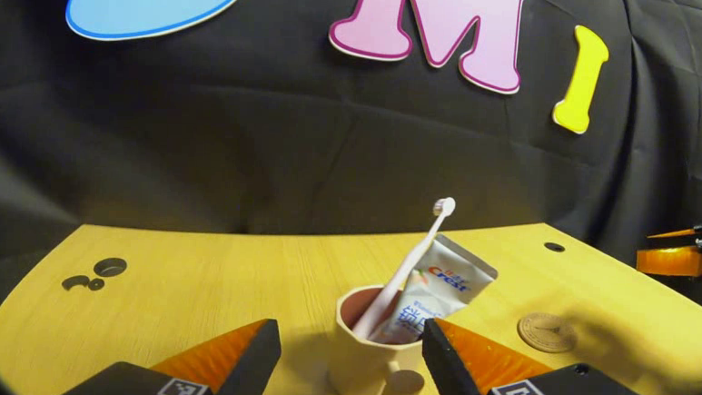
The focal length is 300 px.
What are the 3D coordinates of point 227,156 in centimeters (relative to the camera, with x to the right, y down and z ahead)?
(-16.6, -6.2, 36.3)

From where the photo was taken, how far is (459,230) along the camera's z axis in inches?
22.39

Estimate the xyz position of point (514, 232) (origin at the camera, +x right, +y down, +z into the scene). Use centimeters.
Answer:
(37.9, 9.1, 59.7)

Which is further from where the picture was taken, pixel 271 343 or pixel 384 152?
pixel 384 152

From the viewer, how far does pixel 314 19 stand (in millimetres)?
289

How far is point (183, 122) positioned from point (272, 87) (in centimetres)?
12.6

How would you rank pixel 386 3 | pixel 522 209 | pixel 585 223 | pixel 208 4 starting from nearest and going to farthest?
pixel 208 4, pixel 386 3, pixel 522 209, pixel 585 223

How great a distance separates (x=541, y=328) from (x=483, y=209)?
12.70 inches

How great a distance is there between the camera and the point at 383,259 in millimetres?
439

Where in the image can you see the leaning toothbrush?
[410, 261]

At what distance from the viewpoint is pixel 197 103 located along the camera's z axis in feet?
1.018

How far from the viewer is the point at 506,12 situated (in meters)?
0.340

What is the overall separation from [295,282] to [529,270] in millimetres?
393

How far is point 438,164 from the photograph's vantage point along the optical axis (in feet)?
1.518

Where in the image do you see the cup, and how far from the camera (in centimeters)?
(366, 358), 15.7 centimeters

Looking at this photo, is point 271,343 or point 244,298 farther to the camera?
point 244,298

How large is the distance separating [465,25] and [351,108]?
0.230 m

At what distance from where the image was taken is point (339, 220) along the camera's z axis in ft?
1.552

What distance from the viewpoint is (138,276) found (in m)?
0.284
